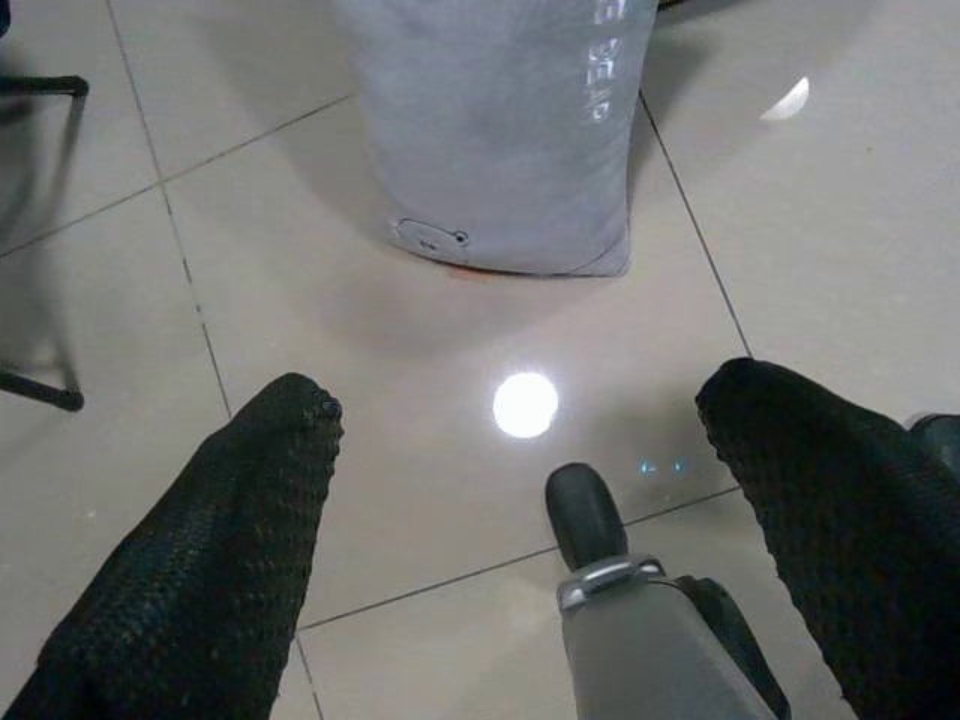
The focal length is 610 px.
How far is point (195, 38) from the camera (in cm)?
80.8
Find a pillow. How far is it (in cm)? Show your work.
Position in the image: (495, 135)
Opposite edges: (369, 138), (630, 138)
Apparent size = 630 − 369 = 261 px
Actual size ≈ 22.7 cm
Depth = focal length × actual size ÷ apparent size = 610 × 22.7 ÷ 261 = 53.1 cm
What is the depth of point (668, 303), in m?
0.645
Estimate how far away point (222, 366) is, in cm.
75.5
